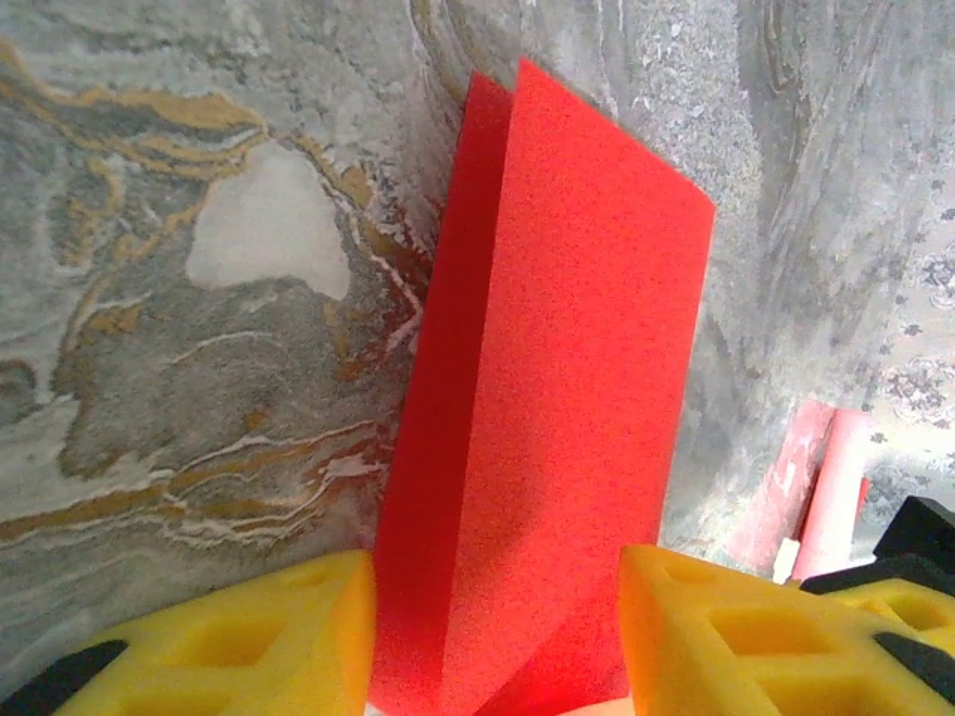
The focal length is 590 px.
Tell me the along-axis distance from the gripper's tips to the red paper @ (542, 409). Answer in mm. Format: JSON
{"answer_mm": 21}

